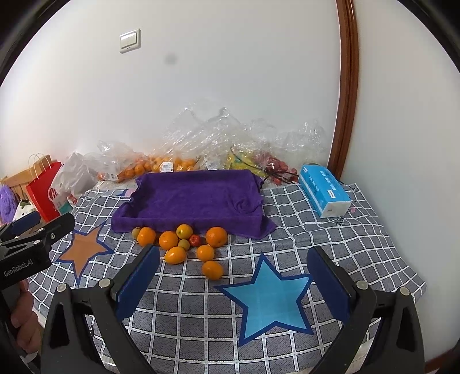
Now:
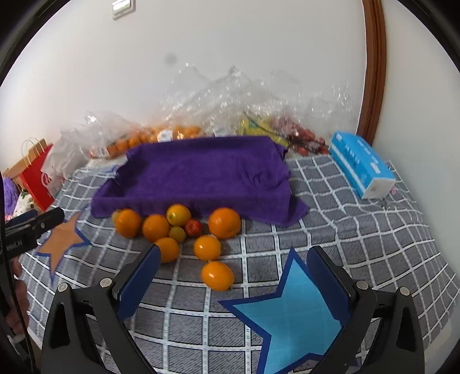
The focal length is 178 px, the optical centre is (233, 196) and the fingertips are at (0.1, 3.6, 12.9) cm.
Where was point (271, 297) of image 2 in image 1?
[247, 283]
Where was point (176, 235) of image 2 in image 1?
[183, 245]
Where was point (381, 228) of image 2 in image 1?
[333, 239]
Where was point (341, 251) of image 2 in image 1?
[297, 255]
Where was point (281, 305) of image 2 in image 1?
[254, 288]
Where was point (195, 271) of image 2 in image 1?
[197, 268]
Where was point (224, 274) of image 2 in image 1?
[217, 268]
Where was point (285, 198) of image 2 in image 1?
[258, 220]
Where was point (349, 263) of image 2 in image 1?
[303, 263]
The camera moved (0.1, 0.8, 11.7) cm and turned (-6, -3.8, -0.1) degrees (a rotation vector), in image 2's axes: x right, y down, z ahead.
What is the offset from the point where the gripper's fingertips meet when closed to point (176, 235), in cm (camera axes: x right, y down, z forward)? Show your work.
In image 1: (183, 245)
Lens distortion: small
Corrected for the turn = (183, 245) rotated by (6, 3.8, 0.1) degrees = (196, 225)
Shift in x = 196 - 176 = 20 px
Pixels from centre = 196 - 233 = -37 px
Depth = (focal length * move right - pixels from centre * move ahead) / shift = (178 * 0.1 - (-37) * 11.7) / 20 = (17.8 - (-432.9)) / 20 = 450.7 / 20 = 22.5 cm
Right of the camera ~ -7.7 cm
Down from the camera ~ 5.3 cm
Offset = (right, down, depth) - fingertips = (-7.7, 5.3, 22.5) - (0.1, 3.6, 12.9) = (-7.8, 1.7, 9.6) cm
Between the fingers? no
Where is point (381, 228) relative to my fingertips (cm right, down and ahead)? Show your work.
In image 1: (333, 239)
Lens distortion: too large to triangulate
Depth ~ 20.2 cm
Right of the camera ~ 23.1 cm
Down from the camera ~ 5.1 cm
Offset = (right, down, depth) - fingertips = (23.1, 5.1, 20.2) - (0.1, 3.6, 12.9) = (23.0, 1.5, 7.3) cm
Between the fingers? no
